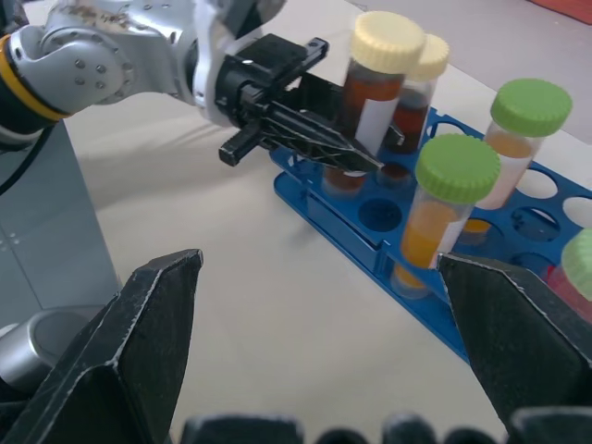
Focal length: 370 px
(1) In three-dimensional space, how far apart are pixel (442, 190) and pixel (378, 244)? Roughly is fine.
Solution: roughly 8 cm
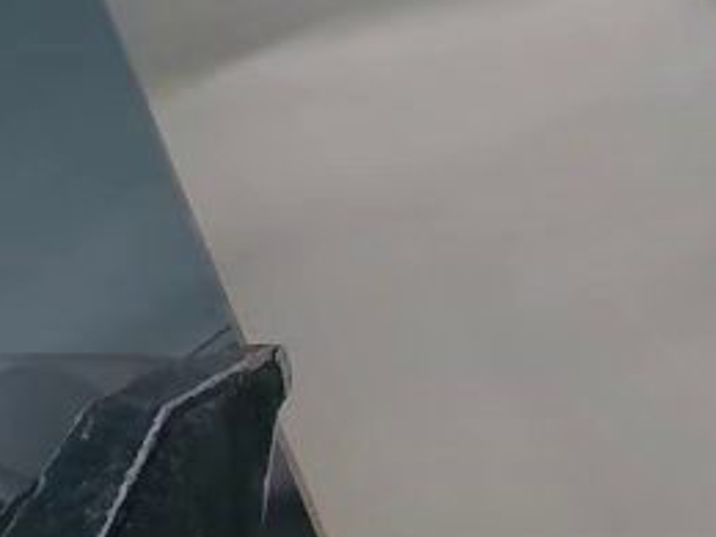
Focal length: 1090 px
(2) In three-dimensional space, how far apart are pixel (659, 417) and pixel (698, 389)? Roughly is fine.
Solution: roughly 1 cm
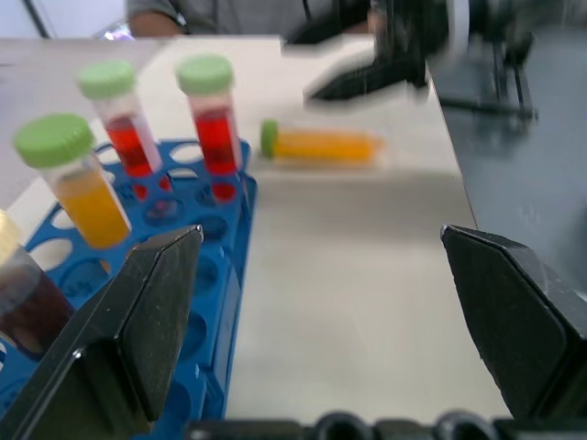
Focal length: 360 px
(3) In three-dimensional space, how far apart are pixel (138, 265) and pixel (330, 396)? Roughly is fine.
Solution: roughly 16 cm
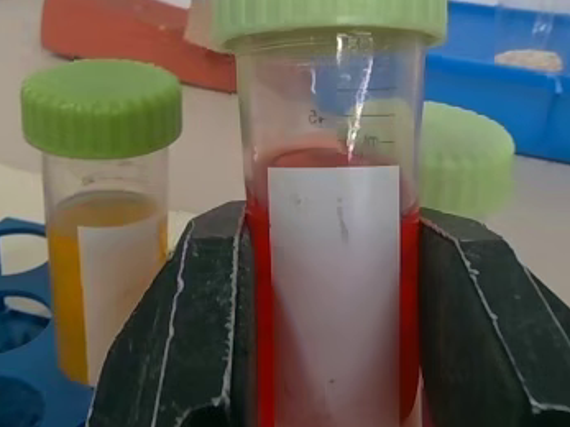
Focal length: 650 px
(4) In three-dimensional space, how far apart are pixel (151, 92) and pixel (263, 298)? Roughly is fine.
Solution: roughly 7 cm
